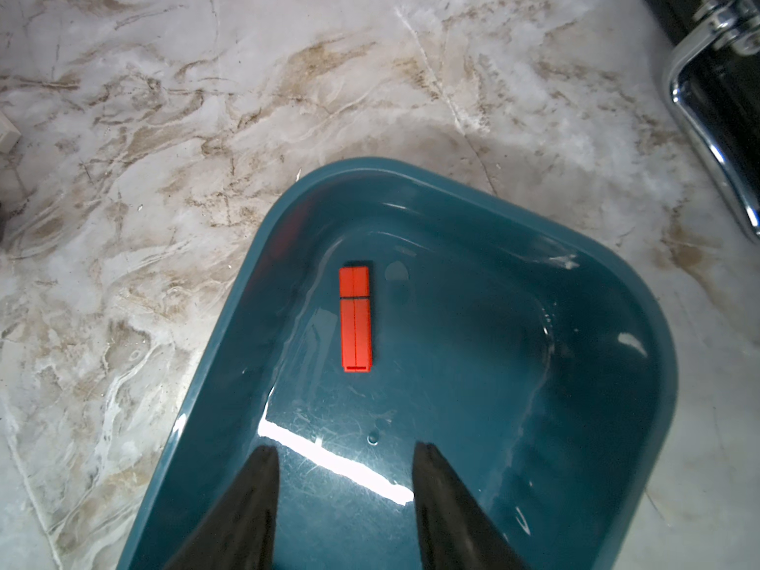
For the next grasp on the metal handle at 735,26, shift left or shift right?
Right.
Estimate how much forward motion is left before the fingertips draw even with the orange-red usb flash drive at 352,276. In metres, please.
0.104 m.
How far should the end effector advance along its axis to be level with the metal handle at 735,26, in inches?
4.2 in.
